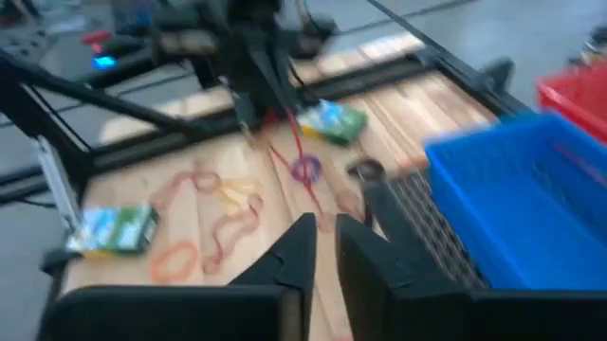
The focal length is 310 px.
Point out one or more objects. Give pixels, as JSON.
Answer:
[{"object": "red rubber band", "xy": [307, 180]}]

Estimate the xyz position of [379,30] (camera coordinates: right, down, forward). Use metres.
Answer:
(0.678, -1.219, 2.627)

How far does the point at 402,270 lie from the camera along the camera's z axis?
6.5 centimetres

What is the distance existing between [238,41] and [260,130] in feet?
1.093

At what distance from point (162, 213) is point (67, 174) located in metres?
0.208

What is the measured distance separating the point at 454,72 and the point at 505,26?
2.426m

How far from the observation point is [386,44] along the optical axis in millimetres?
738

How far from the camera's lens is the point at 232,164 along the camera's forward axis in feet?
1.769

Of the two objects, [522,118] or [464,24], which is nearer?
[522,118]

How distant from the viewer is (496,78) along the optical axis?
55.4 cm

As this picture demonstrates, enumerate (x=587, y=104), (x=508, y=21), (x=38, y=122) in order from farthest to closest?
(x=508, y=21) > (x=38, y=122) > (x=587, y=104)

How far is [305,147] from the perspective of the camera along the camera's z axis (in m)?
0.540

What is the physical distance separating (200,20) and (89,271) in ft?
1.262

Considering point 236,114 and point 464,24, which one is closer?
point 236,114

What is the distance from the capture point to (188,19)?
24.8 cm

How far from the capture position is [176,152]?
0.582 meters

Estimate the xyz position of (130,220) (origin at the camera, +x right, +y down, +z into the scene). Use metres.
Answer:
(-0.252, 0.071, 0.450)

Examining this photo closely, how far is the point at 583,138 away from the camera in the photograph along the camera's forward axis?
0.221 m
